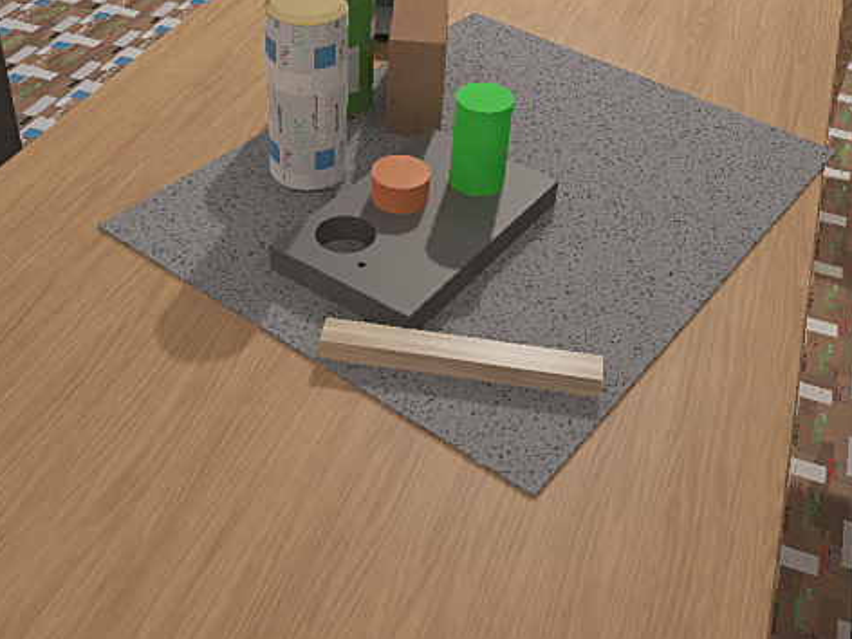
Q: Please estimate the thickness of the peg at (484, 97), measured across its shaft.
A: around 0.037 m
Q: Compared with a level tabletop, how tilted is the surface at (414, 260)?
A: around 0 deg
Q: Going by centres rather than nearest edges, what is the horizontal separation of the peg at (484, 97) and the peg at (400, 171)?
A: around 0.057 m
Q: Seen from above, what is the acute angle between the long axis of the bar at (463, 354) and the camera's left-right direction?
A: around 8 deg
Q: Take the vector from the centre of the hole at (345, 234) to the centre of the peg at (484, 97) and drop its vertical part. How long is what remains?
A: around 0.107 m
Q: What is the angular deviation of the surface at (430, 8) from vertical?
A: around 90 deg
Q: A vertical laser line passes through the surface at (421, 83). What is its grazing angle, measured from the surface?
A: around 0 deg
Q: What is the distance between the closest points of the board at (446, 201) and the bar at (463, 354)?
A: around 0.004 m
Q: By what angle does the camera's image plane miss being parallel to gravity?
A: around 42 deg
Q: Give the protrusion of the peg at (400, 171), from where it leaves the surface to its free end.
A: around 0.020 m
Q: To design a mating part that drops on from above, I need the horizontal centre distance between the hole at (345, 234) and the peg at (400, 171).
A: around 0.054 m
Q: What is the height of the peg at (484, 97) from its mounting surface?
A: around 0.065 m
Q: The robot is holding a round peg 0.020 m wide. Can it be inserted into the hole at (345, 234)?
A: yes
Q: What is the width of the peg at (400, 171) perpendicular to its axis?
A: around 0.039 m
